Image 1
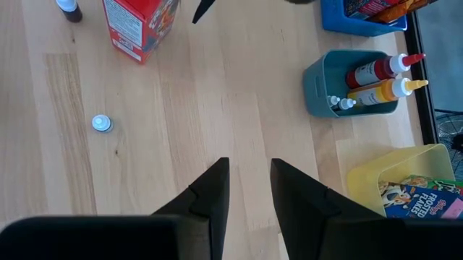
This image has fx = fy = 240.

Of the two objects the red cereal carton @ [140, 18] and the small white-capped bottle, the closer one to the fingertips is the red cereal carton.
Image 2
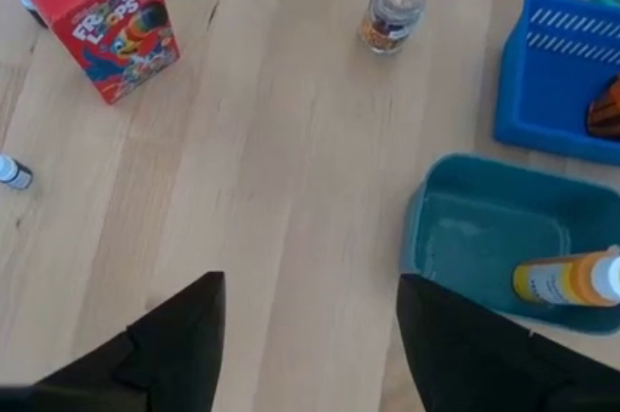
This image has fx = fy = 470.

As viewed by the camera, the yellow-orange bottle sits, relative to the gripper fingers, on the right.
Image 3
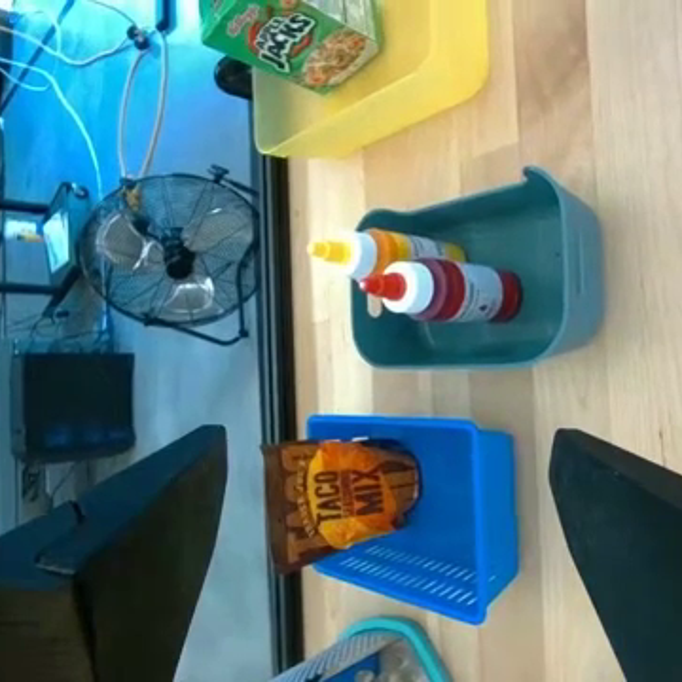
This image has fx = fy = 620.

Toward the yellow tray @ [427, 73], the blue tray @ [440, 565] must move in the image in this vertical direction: up.
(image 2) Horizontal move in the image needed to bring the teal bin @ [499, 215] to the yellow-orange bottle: right.
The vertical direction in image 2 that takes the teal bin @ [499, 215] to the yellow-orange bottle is down.
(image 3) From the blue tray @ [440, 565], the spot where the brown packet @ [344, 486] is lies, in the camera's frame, 6.5 cm left, 5.5 cm up and 0.5 cm back.
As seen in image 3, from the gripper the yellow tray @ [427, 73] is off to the right.
